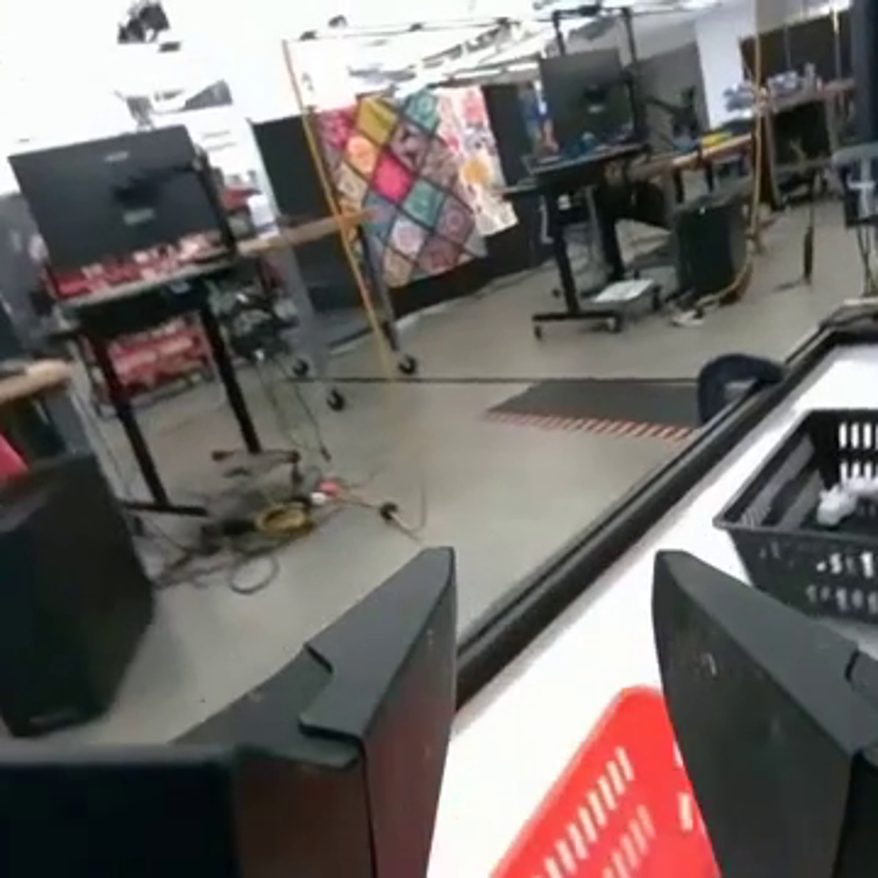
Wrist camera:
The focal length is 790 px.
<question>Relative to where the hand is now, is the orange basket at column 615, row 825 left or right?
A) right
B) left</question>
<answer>A</answer>
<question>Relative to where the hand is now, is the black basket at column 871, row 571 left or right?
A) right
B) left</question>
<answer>A</answer>
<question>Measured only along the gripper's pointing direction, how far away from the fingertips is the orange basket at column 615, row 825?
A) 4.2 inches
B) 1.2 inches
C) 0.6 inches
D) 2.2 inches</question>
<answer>A</answer>
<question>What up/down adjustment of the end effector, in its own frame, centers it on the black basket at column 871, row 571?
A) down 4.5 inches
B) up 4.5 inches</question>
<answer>A</answer>
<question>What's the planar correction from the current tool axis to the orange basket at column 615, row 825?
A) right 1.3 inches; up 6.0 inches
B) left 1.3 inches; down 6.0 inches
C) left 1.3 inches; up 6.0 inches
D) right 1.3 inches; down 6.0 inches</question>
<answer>D</answer>
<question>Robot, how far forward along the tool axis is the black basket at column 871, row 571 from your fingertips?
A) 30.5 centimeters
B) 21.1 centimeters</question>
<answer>B</answer>
